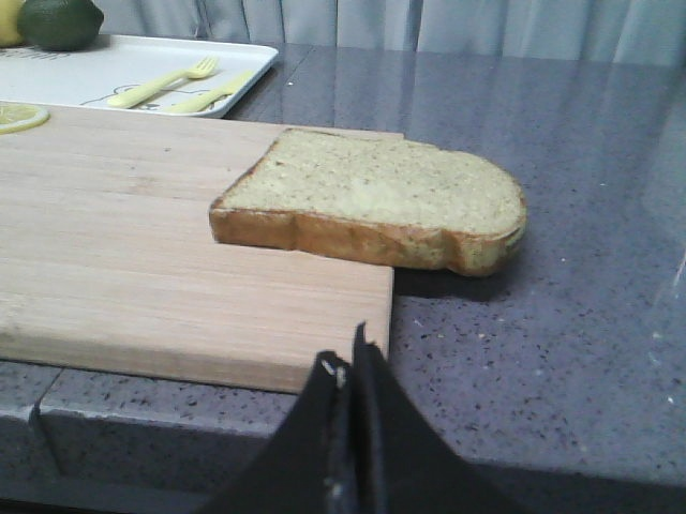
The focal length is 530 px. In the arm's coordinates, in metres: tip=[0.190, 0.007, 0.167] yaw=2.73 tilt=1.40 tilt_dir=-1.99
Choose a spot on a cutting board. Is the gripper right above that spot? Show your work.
Cutting board: at (118, 281)
Spot straight below the gripper: below the picture
Error right in the picture ≈ -0.094 m
Error up in the picture ≈ 0.098 m
Picture right, in the arm's axes = (cos(yaw), sin(yaw)) = (cos(2.73), sin(2.73)) = (-0.916, 0.400)
Picture up, in the arm's axes = (-sin(yaw), cos(yaw)) = (-0.400, -0.916)
Move = error right * picture right + error up * picture up = -0.094 * (-0.916, 0.400) + 0.098 * (-0.400, -0.916) = (0.047, -0.127) m
Target = tip + move = (0.190, 0.007) + (0.047, -0.127) = (0.237, -0.120) m
Distance to move = sqrt(0.047^2 + (-0.127)^2) = 0.135 m
Lined up (within 0.02 m)? 0.135 >= 0.02, so no
